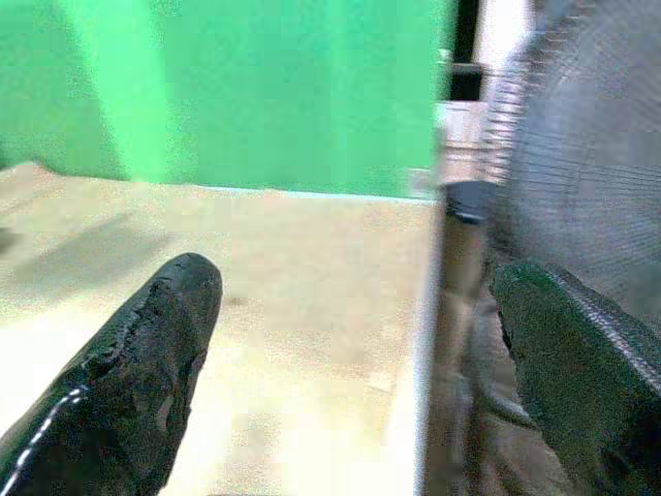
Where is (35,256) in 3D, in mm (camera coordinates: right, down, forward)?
(-260, 11, 367)

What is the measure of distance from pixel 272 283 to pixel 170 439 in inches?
9.29

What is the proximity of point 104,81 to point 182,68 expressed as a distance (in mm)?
97

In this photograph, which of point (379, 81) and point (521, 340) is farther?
point (379, 81)

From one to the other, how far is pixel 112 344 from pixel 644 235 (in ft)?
1.516

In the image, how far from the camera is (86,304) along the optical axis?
30.2cm

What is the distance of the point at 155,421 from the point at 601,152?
1.462ft

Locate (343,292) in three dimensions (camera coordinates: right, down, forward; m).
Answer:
(0.009, 0.034, 0.291)

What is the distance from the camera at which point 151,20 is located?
381mm

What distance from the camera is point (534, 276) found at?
86 mm

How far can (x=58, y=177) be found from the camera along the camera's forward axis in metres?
0.520

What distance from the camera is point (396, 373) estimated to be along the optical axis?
230 millimetres

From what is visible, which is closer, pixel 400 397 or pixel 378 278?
pixel 400 397

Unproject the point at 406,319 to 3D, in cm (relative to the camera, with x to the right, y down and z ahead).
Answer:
(4.8, 4.8, 26.4)

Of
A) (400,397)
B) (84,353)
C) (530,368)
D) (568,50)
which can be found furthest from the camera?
(568,50)

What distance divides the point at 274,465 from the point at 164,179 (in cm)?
37.5

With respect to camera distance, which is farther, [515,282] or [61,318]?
[61,318]

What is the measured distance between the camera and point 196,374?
8.4cm

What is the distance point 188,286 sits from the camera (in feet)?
0.288

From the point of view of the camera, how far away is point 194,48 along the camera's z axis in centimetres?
38.4

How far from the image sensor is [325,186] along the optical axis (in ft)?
1.389

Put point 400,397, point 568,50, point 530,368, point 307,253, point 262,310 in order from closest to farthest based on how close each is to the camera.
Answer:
point 530,368, point 400,397, point 262,310, point 307,253, point 568,50

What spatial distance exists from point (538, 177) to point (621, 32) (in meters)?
0.137
